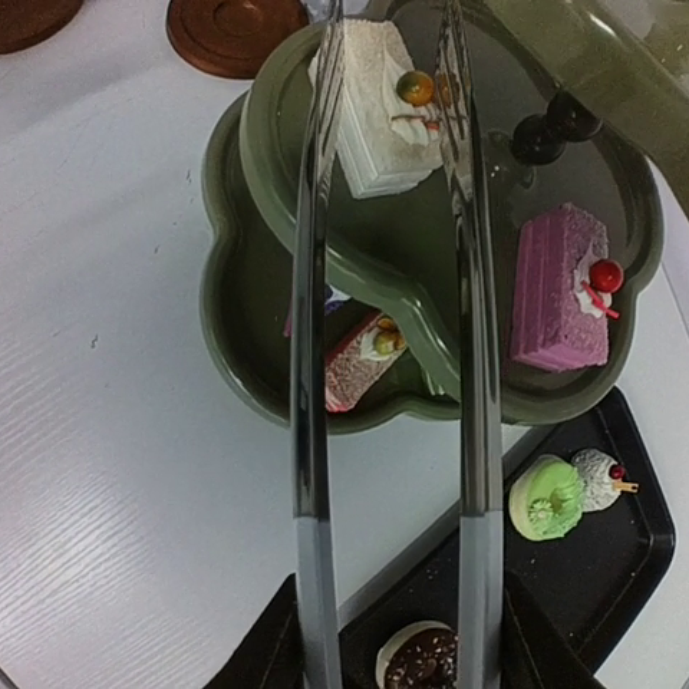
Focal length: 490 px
The black tray at (577, 589) lies to the gripper's right.
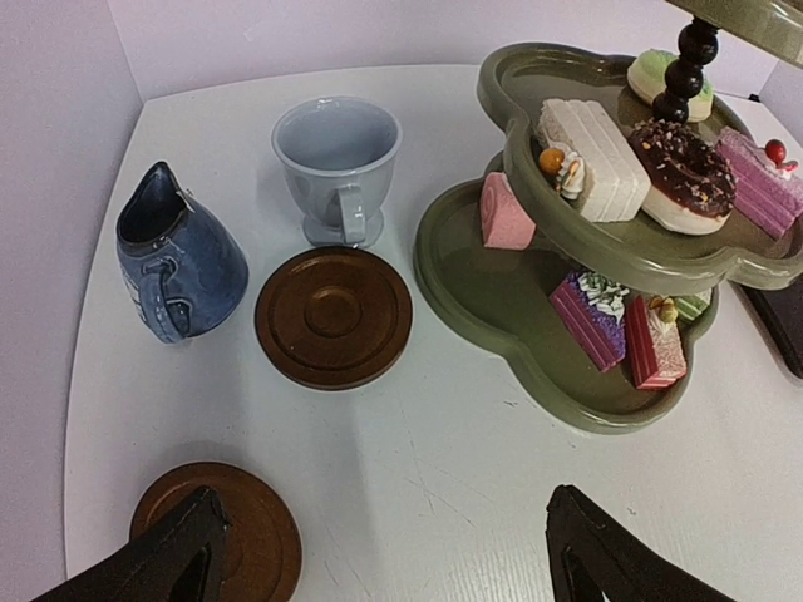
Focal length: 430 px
The dark-blue cup lies to the gripper's left.
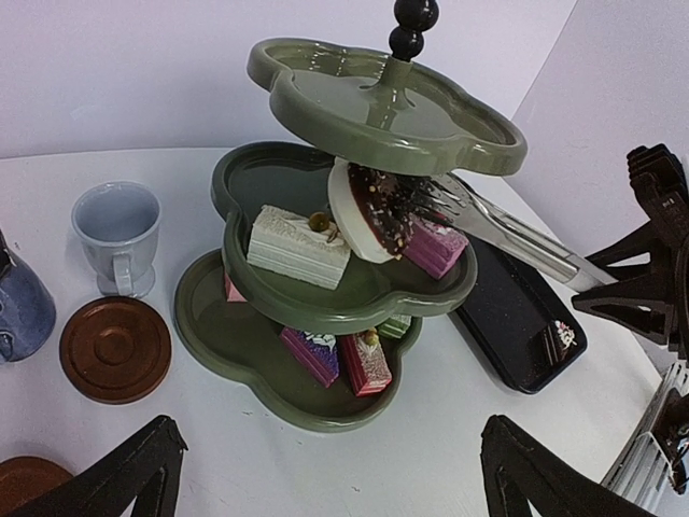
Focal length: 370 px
The brown saucer at (115, 349) lies to the gripper's left.
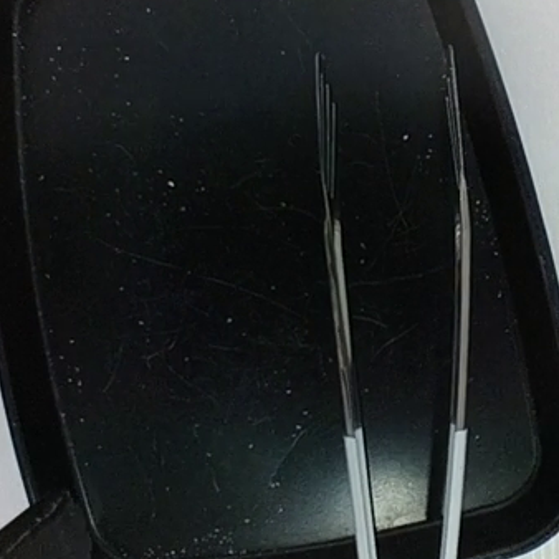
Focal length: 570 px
The black tray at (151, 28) lies to the gripper's left.
